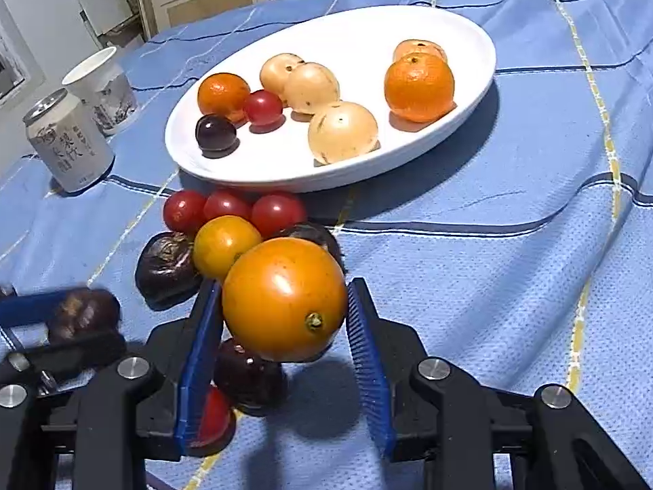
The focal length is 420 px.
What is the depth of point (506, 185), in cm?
20.5
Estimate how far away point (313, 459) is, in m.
0.135
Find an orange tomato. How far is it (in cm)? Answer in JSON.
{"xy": [285, 309], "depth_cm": 10.8}
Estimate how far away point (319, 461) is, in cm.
13.4
